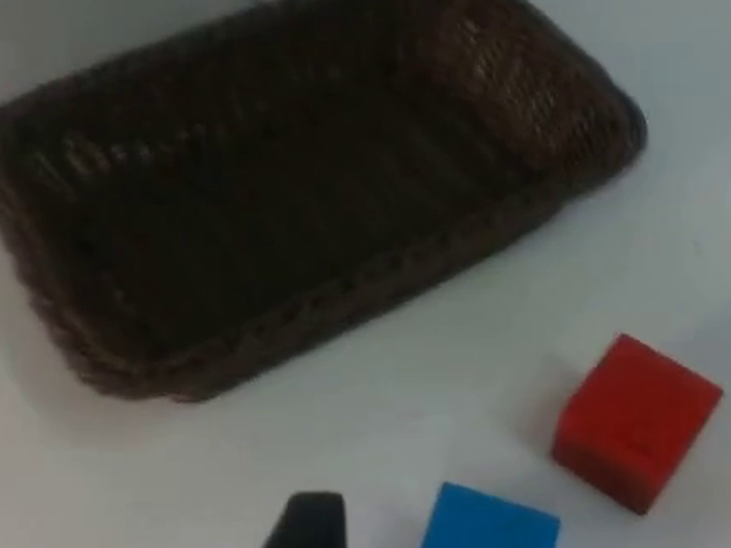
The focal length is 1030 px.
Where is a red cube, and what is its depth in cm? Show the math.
Pixel: (637, 411)
Endpoints: (591, 484), (670, 360)
Span in pixels = √((670 - 591)² + (484 - 360)²) = 147 px
Actual span ≈ 6.4 cm
Depth = focal length · actual span / span in pixels = 1030 · 6.4 / 147 = 44.8 cm
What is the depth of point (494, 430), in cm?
47.9
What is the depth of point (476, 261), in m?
0.524
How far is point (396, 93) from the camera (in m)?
0.592
